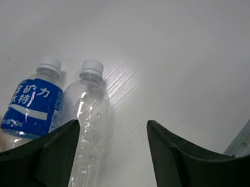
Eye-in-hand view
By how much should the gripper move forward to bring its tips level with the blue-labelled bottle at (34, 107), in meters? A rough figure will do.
0.04 m
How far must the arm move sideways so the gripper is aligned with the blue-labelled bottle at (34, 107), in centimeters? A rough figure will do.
left: 9 cm
